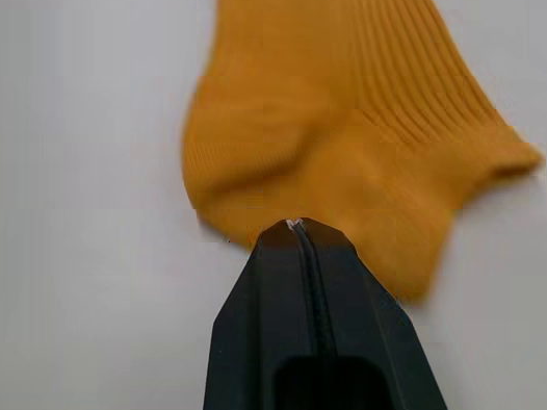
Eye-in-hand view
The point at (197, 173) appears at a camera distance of 10.6 cm.
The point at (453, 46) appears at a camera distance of 12.9 cm.
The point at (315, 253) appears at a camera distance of 7.5 cm.
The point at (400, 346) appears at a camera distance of 6.1 cm.
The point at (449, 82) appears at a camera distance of 12.2 cm.
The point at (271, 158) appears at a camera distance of 10.6 cm.
